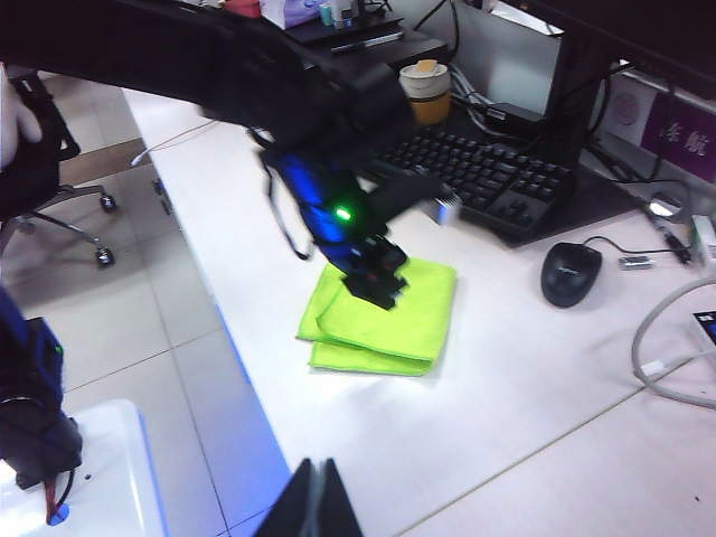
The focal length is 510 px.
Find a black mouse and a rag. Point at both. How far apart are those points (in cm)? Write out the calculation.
Black mouse: at (571, 272), depth ≈ 59.1 cm
Rag: at (380, 319), depth ≈ 58.7 cm
Offset in the image plane ≈ 22.7 cm
Depth offset = 59.1 - 58.7 = 0.4 cm
Total distance = √(offset in the image plane² + depth offset²) = √(22.7² + 0.4²) = 22.7 cm
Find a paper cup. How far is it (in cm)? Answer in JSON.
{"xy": [425, 91], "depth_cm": 82.4}
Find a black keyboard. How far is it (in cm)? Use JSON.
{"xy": [487, 172], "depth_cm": 73.4}
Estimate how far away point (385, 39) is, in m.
0.97
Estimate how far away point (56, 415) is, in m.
0.43
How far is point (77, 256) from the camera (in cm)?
198.2
